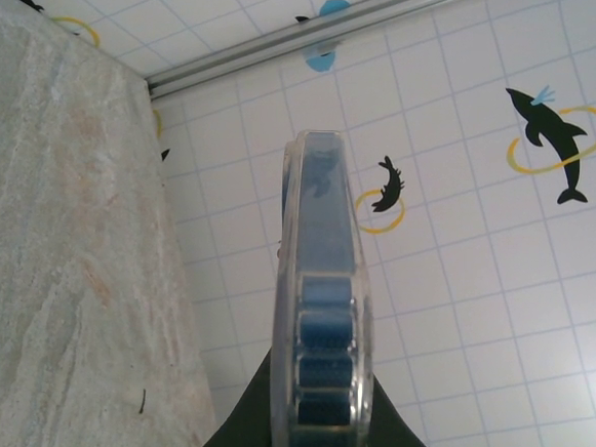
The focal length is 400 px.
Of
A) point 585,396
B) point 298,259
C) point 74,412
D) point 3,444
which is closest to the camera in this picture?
point 298,259

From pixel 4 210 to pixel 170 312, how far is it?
24.8cm

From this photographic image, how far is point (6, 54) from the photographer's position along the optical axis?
1.249ft

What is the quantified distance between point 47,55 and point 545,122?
24.85 inches

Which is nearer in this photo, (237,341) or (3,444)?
(3,444)

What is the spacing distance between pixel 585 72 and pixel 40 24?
0.685m

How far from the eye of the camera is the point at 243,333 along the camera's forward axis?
25.70 inches

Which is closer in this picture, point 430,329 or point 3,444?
point 3,444

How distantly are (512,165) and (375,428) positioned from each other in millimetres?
599

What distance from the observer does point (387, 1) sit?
57.8 cm

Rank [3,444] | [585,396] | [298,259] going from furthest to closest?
[585,396], [3,444], [298,259]

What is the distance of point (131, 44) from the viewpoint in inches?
22.34

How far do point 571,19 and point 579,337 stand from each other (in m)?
0.445

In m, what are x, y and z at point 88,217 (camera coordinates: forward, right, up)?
(0.432, -0.223, 0.006)

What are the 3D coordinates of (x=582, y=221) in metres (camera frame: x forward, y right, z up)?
(0.546, 0.396, 0.002)

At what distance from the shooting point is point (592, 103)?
54.3 centimetres

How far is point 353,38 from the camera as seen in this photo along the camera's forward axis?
2.013 ft

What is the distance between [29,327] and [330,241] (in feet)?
1.193

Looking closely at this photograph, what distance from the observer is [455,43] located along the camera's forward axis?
0.584 m

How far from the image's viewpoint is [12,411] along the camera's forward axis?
0.307 m

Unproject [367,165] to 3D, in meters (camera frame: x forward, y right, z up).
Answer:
(0.612, 0.107, 0.088)

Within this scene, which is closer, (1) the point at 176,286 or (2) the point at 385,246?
(1) the point at 176,286

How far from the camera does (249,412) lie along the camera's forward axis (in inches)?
2.47
